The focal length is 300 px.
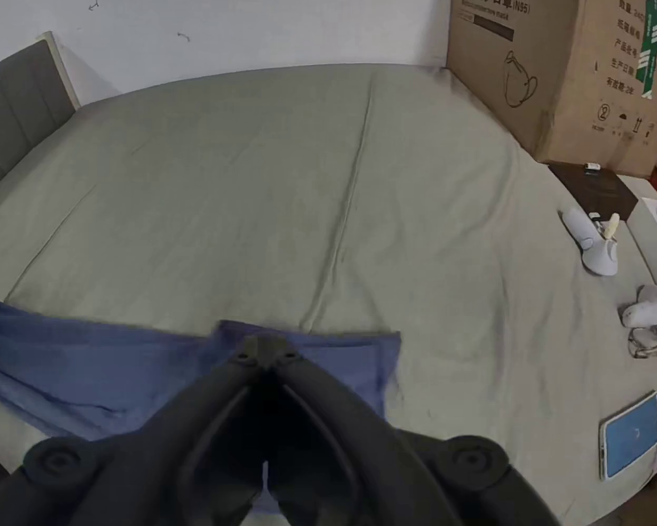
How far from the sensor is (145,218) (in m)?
0.404

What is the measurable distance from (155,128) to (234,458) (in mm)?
769

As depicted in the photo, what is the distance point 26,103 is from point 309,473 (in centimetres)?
128.8

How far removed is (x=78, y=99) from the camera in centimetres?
83.0

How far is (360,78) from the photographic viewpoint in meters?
0.755

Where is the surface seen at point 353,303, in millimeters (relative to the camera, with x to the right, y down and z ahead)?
(28, 44, 329)

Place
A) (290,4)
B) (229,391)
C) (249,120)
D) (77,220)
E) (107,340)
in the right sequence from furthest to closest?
(290,4) > (249,120) > (77,220) > (107,340) > (229,391)

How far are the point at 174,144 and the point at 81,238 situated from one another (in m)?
0.290

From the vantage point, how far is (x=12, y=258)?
33.4cm

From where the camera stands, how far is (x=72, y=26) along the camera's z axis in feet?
1.886

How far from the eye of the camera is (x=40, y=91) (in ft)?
1.987

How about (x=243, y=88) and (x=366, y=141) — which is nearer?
(x=366, y=141)

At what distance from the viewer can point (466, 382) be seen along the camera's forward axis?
0.906ft

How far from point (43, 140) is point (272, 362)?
1.259 metres

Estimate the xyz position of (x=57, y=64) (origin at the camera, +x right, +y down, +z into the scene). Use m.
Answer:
(-1.054, -0.772, 0.649)

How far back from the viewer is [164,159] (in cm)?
51.0

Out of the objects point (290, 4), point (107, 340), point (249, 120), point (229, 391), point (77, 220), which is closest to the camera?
point (229, 391)

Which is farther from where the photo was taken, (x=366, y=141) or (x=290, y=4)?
(x=290, y=4)

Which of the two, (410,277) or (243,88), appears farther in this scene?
(243,88)

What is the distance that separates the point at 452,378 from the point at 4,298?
637mm

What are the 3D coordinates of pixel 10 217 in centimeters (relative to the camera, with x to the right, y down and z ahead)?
(-71.4, -7.2, 40.3)

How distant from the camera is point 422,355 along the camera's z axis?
294 millimetres

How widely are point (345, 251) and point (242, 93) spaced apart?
62.1 cm
